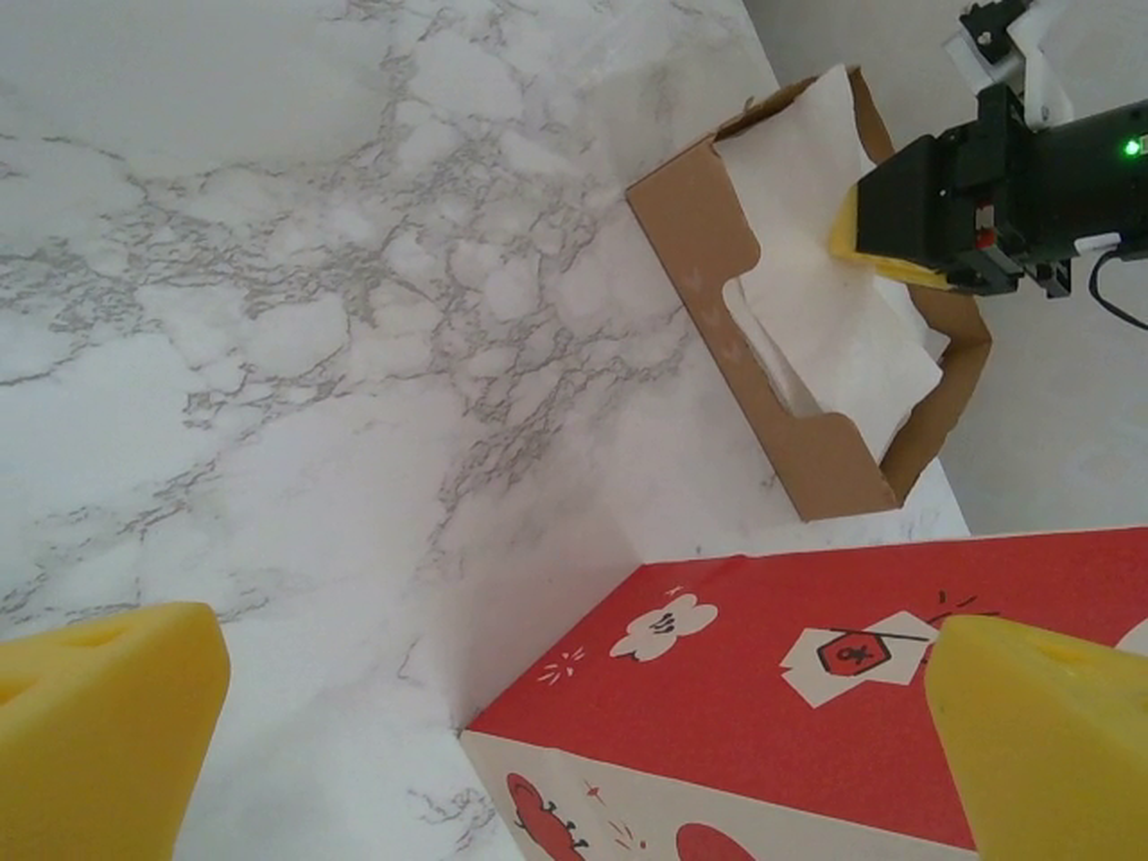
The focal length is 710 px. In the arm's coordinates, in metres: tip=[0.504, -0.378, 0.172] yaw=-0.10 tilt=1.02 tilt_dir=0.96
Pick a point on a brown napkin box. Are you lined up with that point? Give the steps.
Brown napkin box: at (738, 343)
Where the gripper would land if lowered vertically: (259, 650)
Error right in the picture ≈ 0.205 m
Error up in the picture ≈ 0.153 m
Picture right, in the arm's axes = (cos(yaw), sin(yaw)) = (cos(-0.10), sin(-0.10)) = (0.995, -0.100)
Picture up, in the arm's axes = (-sin(yaw), cos(yaw)) = (0.100, 0.995)
Move = error right × picture right + error up × picture up = 0.205 × (0.995, -0.100) + 0.153 × (0.100, 0.995) = (0.219, 0.132) m
Target = tip + move = (0.504, -0.378) + (0.219, 0.132) = (0.723, -0.246) m
Length of the move = √(0.219² + 0.132²) = 0.256 m
Lined up (within 0.02 m)? 0.256 ≥ 0.02, so no
